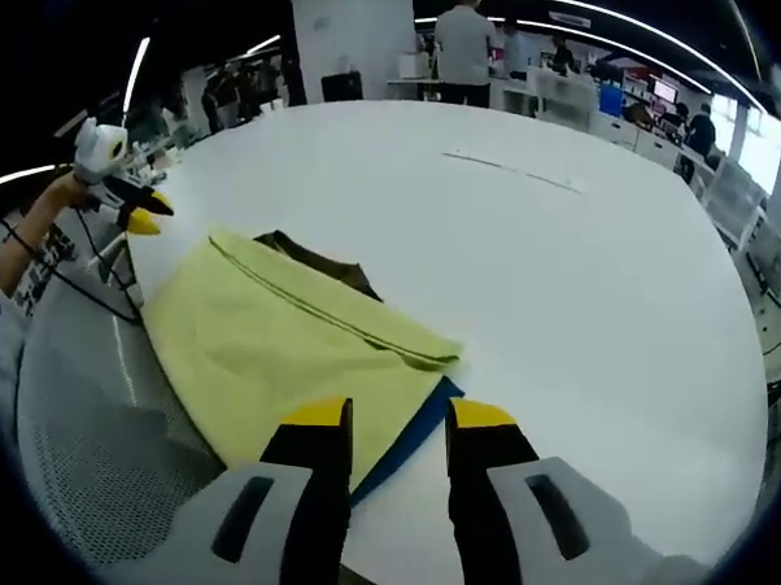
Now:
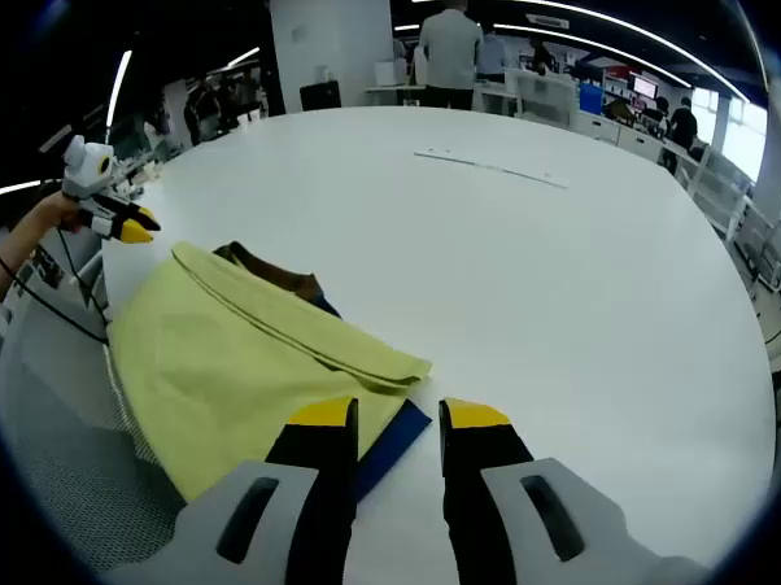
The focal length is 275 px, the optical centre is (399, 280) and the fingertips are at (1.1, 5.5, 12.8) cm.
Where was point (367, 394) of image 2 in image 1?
[409, 371]
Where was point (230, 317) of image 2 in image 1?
[275, 300]
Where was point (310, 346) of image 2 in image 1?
[358, 328]
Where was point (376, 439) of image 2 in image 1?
[416, 412]
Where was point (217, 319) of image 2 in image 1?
[261, 302]
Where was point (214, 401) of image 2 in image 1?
[260, 377]
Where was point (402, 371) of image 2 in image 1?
[441, 351]
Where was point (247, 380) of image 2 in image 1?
[294, 358]
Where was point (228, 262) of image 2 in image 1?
[271, 249]
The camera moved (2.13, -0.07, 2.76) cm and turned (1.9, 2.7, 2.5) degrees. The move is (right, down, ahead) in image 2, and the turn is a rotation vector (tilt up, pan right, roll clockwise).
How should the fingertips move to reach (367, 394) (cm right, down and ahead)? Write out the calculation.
Same point in image 1: (409, 371)
Lens distortion: too large to triangulate
Depth ≈ 15.7 cm
Right of the camera ≈ -1.9 cm
Down from the camera ≈ 7.0 cm
Offset = (right, down, depth) − fingertips = (-1.9, 7.0, 15.7) − (1.1, 5.5, 12.8) = (-3.0, 1.5, 2.9) cm
Would the fingertips close on that exact spot? no
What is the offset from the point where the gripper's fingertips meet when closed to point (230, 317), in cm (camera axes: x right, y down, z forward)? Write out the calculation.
Same point in image 1: (275, 300)
Lens distortion: too large to triangulate
Depth ≈ 21.0 cm
Right of the camera ≈ -15.1 cm
Down from the camera ≈ 3.2 cm
Offset = (right, down, depth) − fingertips = (-15.1, 3.2, 21.0) − (1.1, 5.5, 12.8) = (-16.2, -2.3, 8.2) cm
Would the fingertips close on that exact spot? no
